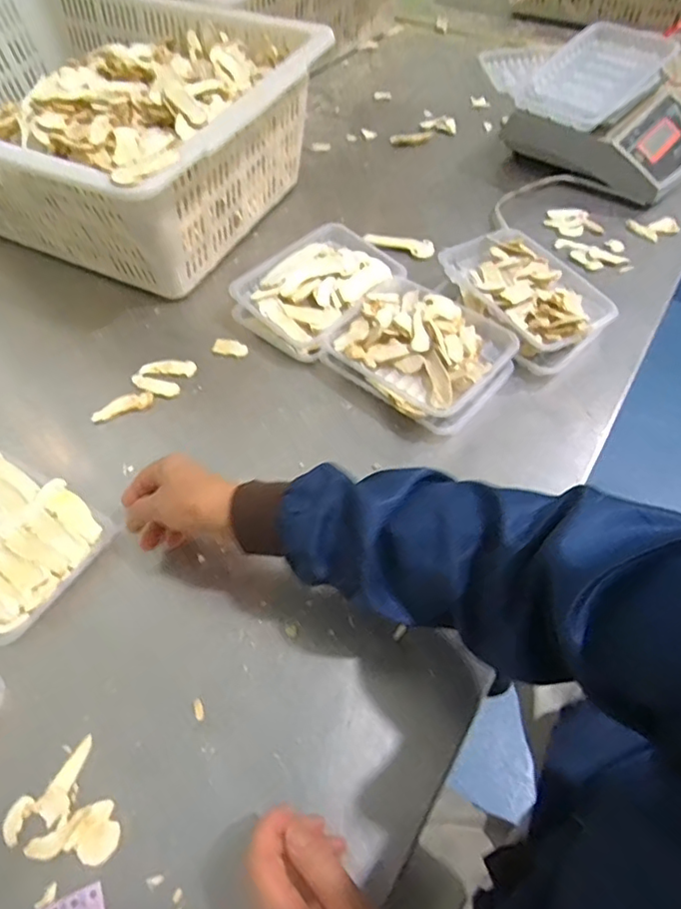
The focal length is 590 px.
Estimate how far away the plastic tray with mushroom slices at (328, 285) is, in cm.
70.9
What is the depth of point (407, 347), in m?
0.616
